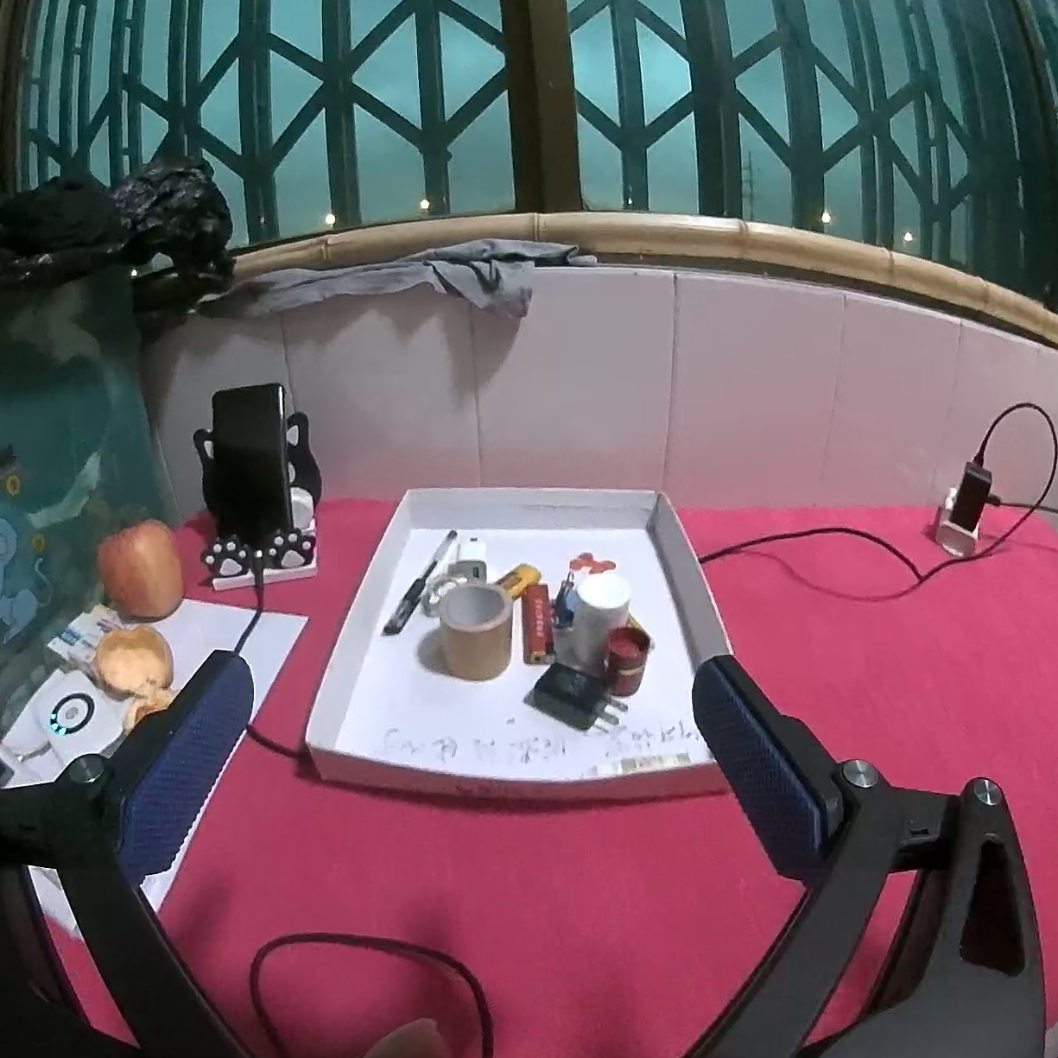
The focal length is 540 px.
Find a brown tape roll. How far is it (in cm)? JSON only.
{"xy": [475, 633], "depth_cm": 32.9}
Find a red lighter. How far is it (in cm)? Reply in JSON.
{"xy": [540, 624], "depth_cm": 37.8}
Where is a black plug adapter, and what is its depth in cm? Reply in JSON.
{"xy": [570, 693], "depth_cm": 31.0}
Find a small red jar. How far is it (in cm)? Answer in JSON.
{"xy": [628, 659], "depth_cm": 31.2}
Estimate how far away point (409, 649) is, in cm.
38.1
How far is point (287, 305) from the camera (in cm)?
48.0
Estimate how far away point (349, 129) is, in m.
0.579
